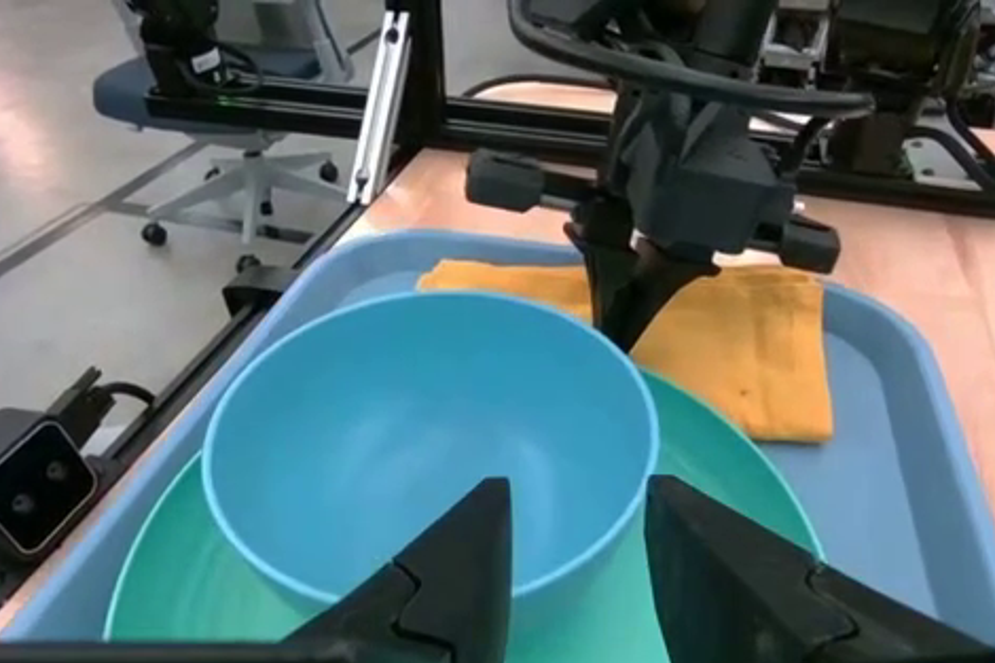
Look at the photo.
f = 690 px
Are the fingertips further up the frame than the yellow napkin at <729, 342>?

No.

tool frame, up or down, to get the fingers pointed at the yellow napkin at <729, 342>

Move down.

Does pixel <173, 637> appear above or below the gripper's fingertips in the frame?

Pixel <173, 637> appears below the gripper's fingertips in the frame.

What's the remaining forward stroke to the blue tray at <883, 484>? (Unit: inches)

I'd say 7.3 inches.

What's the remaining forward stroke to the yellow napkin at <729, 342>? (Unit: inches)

I'd say 10.5 inches.

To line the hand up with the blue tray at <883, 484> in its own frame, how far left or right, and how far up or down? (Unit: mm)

Go 163 millimetres right and 97 millimetres down.

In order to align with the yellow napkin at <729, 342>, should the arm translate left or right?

Right.

